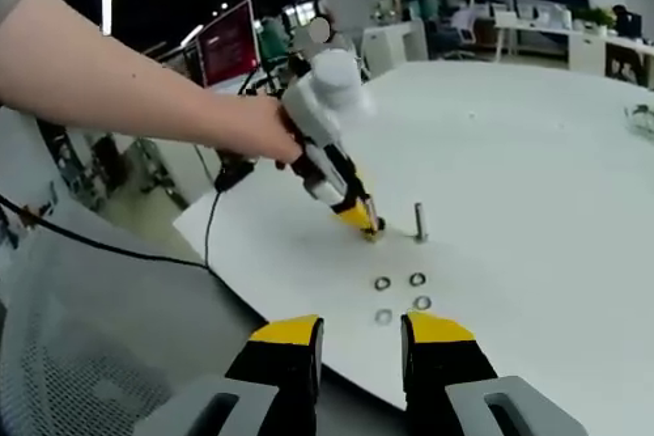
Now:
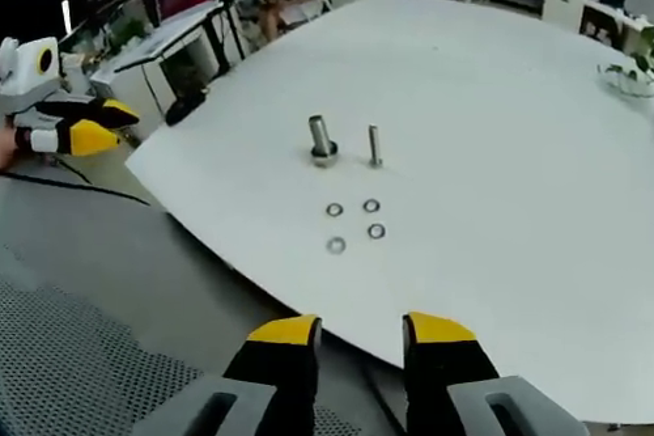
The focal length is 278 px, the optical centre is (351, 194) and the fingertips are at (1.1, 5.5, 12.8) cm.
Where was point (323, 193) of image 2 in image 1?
[370, 266]
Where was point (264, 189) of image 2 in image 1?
[313, 261]
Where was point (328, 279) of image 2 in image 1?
[375, 348]
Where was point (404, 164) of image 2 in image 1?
[448, 237]
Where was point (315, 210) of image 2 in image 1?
[363, 283]
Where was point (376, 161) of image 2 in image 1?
[421, 236]
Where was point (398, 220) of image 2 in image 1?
[442, 291]
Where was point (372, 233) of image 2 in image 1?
[418, 304]
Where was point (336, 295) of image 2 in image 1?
[382, 362]
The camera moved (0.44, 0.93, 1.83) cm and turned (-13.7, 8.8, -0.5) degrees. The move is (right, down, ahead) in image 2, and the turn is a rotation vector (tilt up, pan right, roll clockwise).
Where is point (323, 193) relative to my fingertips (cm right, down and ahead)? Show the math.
In image 1: (370, 266)
Lens distortion: small
Corrected for the turn = (370, 266) rotated by (13.7, -8.8, 0.5) degrees = (327, 198)
Disparity in y = 198 − 193 = 5 px, too small to triangulate
Depth ≈ 32.7 cm
Right of the camera = (x − centre x) × depth / focal length = (323 − 351) × 32.7 / 278 = -3.3 cm
Down from the camera = (y − centre y) × depth / focal length = (193 − 194) × 32.7 / 278 = -0.1 cm
Offset = (right, down, depth) − fingertips = (-3.3, -0.1, 32.7) − (1.1, 5.5, 12.8) = (-4.4, -5.6, 19.9) cm
Between the fingers? no
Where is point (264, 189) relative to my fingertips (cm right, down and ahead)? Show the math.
In image 1: (313, 261)
Lens distortion: small
Corrected for the turn = (313, 261) rotated by (13.7, -8.8, 0.5) degrees = (269, 194)
Disparity in x = 269 − 264 = 5 px, too small to triangulate
Depth ≈ 34.6 cm
Right of the camera ≈ -11.1 cm
Down from the camera ≈ -0.6 cm
Offset = (right, down, depth) − fingertips = (-11.1, -0.6, 34.6) − (1.1, 5.5, 12.8) = (-12.2, -6.1, 21.8) cm
Between the fingers? no
